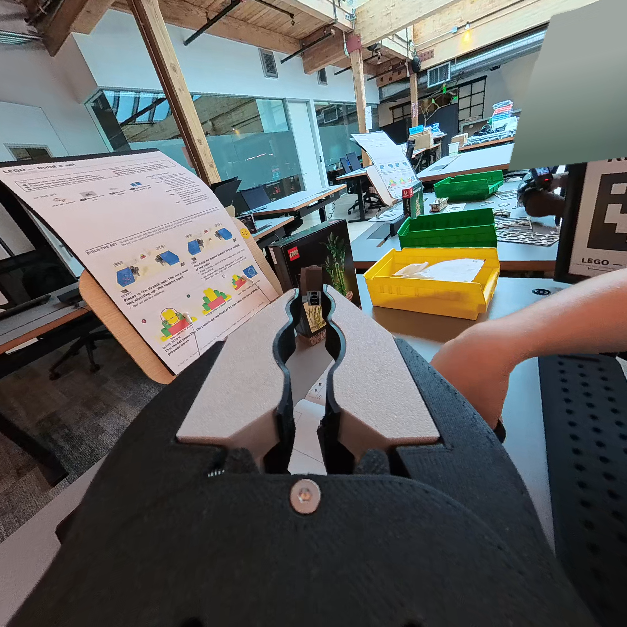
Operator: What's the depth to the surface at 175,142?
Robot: about 398 cm
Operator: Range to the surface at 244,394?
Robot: about 8 cm
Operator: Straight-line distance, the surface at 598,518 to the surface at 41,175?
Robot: about 87 cm
